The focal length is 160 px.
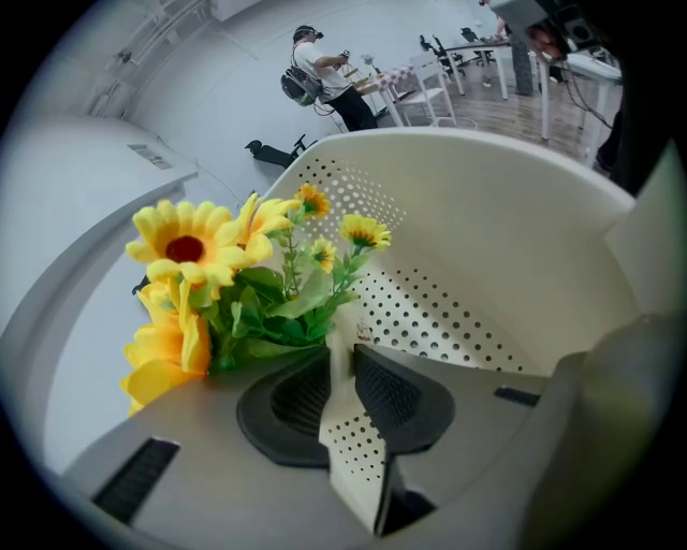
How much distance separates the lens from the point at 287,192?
0.161 meters

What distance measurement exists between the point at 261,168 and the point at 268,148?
0.336 m

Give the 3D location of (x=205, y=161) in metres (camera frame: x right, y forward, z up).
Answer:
(-2.002, 1.690, 1.599)

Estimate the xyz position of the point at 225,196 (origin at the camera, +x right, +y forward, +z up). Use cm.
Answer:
(-175.2, 202.7, 112.4)

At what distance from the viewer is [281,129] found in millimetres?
1900

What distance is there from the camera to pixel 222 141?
1643 mm

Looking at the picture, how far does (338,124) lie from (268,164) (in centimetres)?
133.1

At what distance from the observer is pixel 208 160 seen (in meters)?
1.705

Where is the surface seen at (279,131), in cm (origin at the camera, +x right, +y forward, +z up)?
(-93.1, 190.9, 208.9)

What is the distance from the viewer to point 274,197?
15.7 centimetres

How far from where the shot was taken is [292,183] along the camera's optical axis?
0.158 metres

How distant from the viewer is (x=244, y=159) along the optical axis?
1.947 metres

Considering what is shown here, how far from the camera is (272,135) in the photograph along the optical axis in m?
1.907

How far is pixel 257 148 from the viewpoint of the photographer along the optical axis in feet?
5.959
